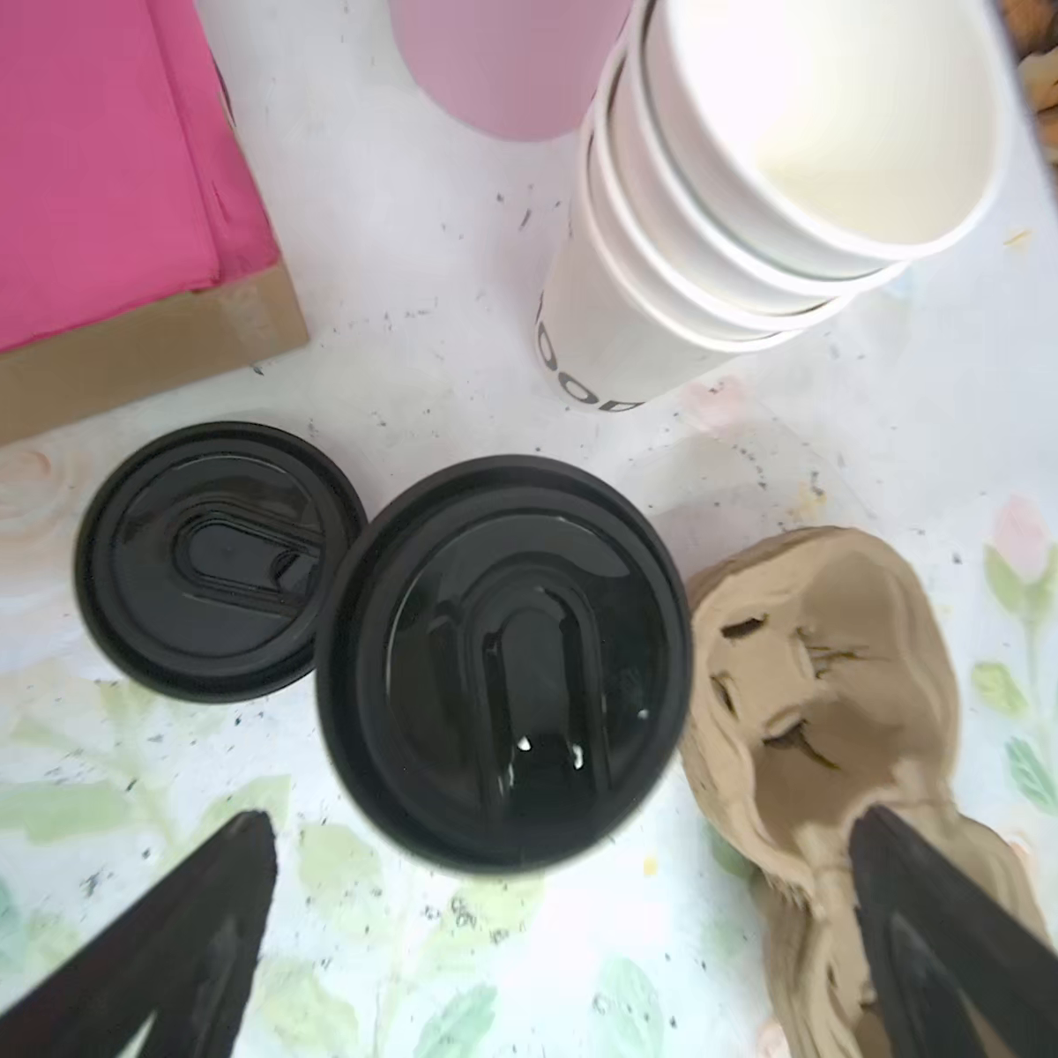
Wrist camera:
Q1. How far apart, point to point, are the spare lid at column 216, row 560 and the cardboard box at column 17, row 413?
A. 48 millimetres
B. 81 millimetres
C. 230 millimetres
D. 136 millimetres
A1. B

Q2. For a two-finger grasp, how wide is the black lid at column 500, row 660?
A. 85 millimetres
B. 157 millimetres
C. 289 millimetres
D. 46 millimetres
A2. A

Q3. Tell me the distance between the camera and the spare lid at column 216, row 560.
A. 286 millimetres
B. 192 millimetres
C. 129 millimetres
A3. B

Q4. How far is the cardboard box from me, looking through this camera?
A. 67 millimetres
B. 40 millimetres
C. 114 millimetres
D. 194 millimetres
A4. D

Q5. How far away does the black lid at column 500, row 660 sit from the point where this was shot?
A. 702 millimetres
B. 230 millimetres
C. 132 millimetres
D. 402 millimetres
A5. C

